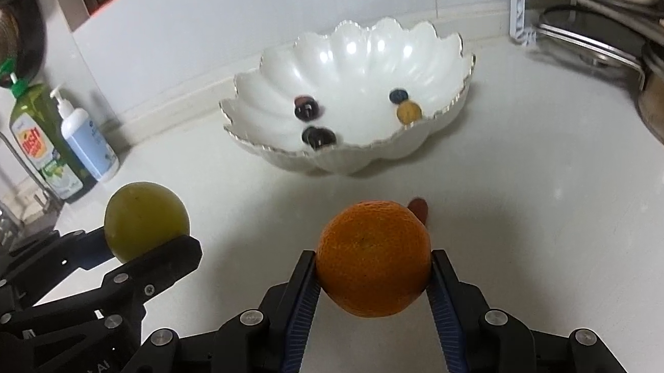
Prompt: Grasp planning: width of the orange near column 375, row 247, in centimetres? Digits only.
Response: 4.0

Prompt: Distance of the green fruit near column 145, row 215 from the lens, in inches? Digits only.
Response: 4.6

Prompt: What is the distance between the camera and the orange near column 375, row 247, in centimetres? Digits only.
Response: 10.2

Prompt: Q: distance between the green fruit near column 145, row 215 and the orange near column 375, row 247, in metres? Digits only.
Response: 0.106

